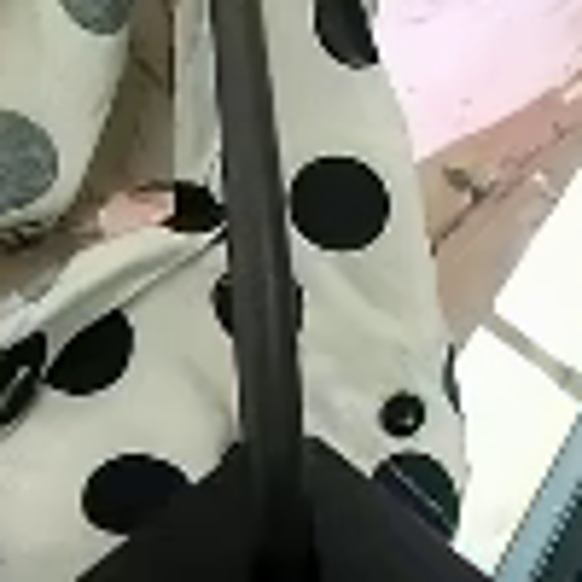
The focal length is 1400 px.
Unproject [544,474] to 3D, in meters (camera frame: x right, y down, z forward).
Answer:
(0.080, 0.058, 0.448)

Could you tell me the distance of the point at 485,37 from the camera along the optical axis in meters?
0.555

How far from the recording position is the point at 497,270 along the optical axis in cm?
48.8

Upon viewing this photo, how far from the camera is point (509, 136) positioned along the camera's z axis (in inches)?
20.75

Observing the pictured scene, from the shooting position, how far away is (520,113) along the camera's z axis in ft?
1.758

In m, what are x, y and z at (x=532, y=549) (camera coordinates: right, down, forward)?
(0.074, 0.079, 0.431)

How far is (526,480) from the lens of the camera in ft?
1.457

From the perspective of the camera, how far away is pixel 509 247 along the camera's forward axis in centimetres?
49.6

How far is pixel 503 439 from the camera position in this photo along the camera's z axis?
1.475 feet

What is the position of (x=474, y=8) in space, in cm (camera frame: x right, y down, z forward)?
(7.4, -11.4, 56.3)

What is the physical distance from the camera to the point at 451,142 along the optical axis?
517 millimetres

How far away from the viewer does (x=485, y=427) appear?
0.450 m
